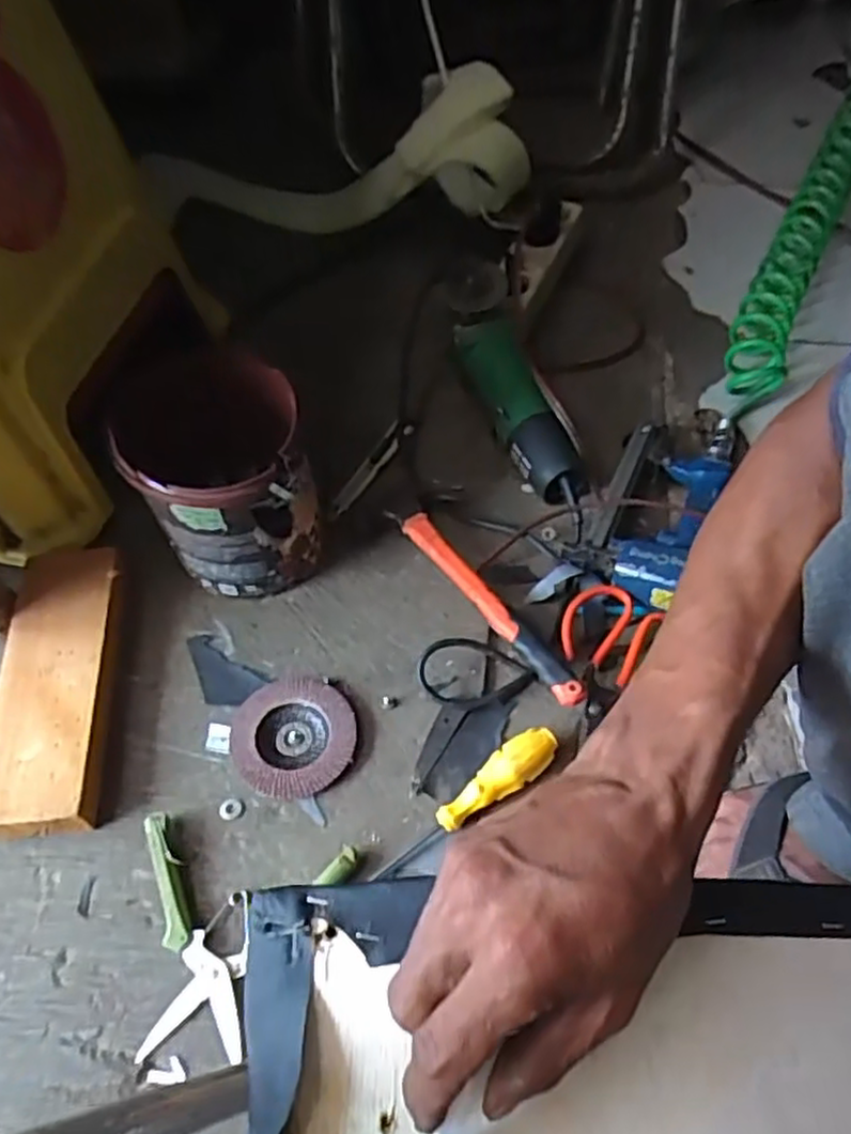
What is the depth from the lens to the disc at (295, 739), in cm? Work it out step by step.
Edges: (230, 736), (359, 736)
Physical size across the view ≈ 10.2 cm
Apparent size = 359 − 230 = 129 px
Focal length ≈ 760 px
Distance from the camera = focal length × physical size / apparent size = 760 × 10.2 / 129 = 60.1 cm
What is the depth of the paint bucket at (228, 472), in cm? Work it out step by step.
Edges: (220, 346), (221, 596)
Physical size across the view ≈ 20.9 cm
Apparent size = √((221 − 220)² + (596 − 346)²) = 250 px
Distance from the camera = focal length × physical size / apparent size = 760 × 20.9 / 250 = 63.5 cm
